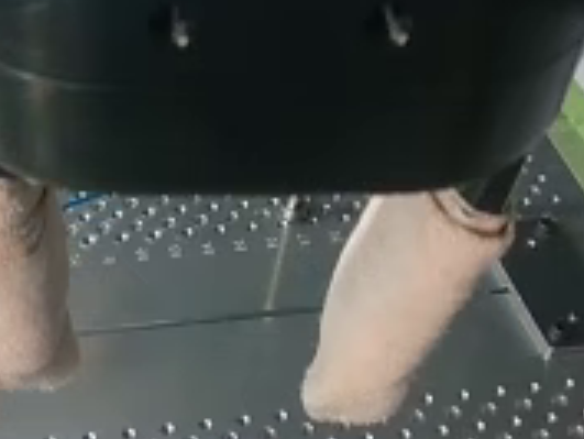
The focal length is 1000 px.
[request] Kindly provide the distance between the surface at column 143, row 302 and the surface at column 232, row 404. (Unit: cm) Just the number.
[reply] 8.4
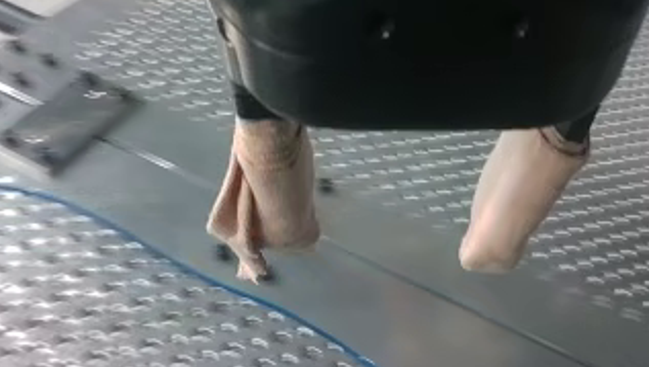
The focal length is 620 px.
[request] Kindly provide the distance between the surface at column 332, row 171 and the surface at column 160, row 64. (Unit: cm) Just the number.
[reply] 17.8
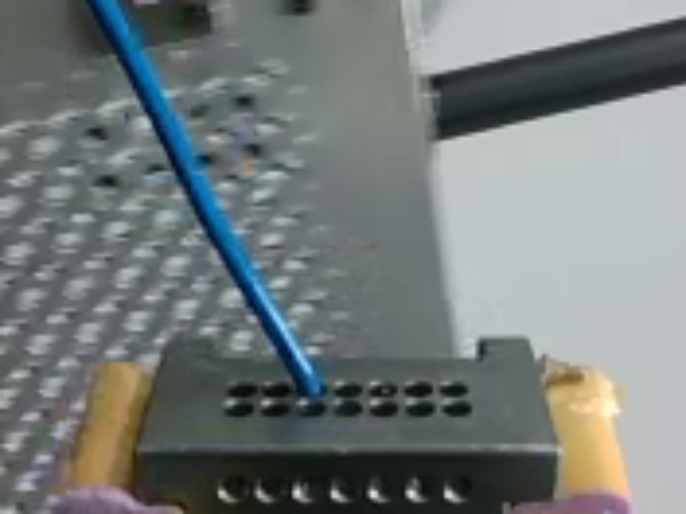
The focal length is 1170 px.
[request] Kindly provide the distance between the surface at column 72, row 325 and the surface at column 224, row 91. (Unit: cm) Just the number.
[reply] 11.6
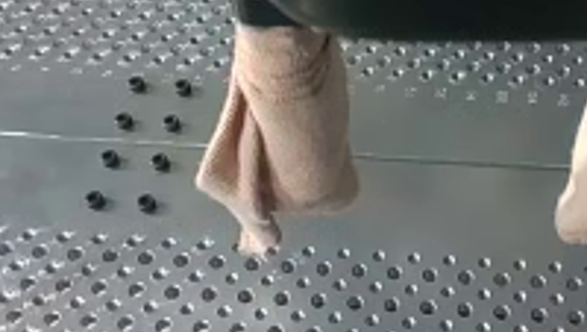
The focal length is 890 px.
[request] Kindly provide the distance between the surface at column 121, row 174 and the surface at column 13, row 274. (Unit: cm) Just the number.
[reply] 8.2
